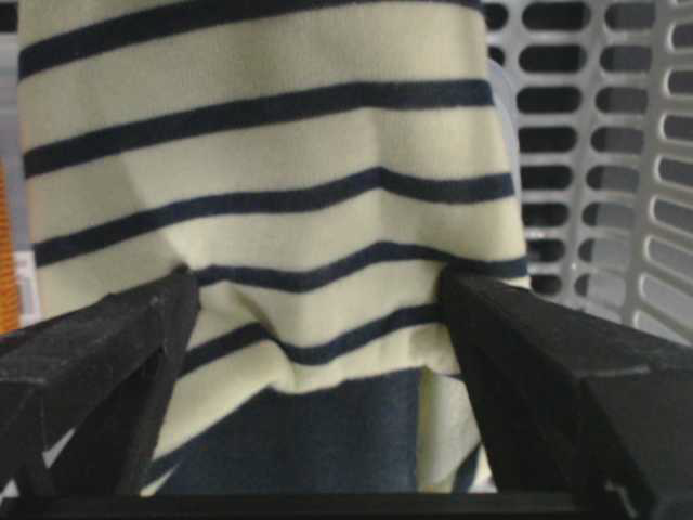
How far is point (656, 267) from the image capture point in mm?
269

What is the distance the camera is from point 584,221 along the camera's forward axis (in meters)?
0.299

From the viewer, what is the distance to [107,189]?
154 mm

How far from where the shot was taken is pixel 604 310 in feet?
0.995

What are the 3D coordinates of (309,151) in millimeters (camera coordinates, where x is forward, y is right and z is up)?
(126, -5, 19)

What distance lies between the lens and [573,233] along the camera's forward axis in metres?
0.300

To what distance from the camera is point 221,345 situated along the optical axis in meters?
0.160

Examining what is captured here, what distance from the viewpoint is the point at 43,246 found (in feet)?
0.512

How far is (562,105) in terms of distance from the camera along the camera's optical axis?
11.38 inches

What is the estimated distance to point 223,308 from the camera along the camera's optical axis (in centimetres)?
16.1
